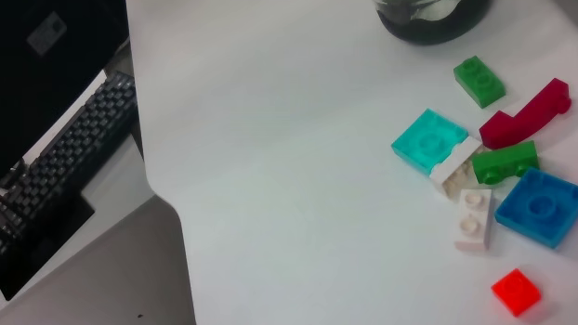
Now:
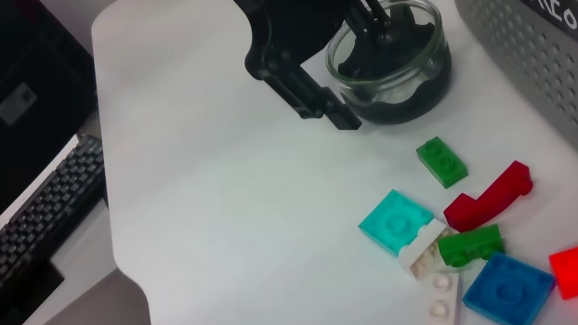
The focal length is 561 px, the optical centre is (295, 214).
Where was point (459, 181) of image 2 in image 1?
[496, 101]
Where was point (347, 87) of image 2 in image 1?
[383, 3]
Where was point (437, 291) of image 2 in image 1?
[468, 206]
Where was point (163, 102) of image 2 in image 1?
[193, 28]
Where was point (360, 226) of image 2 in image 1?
[392, 145]
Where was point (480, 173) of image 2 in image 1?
[518, 92]
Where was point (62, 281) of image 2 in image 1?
[93, 214]
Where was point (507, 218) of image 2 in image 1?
[543, 137]
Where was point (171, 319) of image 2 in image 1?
[203, 237]
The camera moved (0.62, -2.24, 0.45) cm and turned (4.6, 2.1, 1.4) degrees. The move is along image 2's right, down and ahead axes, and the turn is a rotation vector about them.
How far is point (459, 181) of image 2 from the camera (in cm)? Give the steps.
In image 1: (496, 101)
Lens distortion: small
With the camera's turn undone = (496, 101) rotated by (-4.6, -2.1, -1.4) degrees = (468, 144)
Shift in y = 144 − 181 = -37 px
Pixels from centre = 144 − 214 = -70 px
Depth = (focal length × move down − pixels from centre × move ahead) / shift = (561 × (-2.24) − (-70) × 0.45) / (-37) = (-1256.64 − (-31.5)) / (-37) = -1225.14 / (-37) = 33.1 cm
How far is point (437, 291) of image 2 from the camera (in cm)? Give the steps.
In image 1: (468, 206)
Lens distortion: small
With the camera's turn undone = (468, 206) rotated by (-4.6, -2.1, -1.4) degrees = (446, 247)
Shift in y = 247 − 291 = -44 px
Pixels from centre = 247 − 214 = 33 px
Depth = (focal length × move down − pixels from centre × move ahead) / shift = (561 × (-2.24) − 33 × 0.45) / (-44) = (-1256.64 − 14.85) / (-44) = -1271.49 / (-44) = 28.9 cm
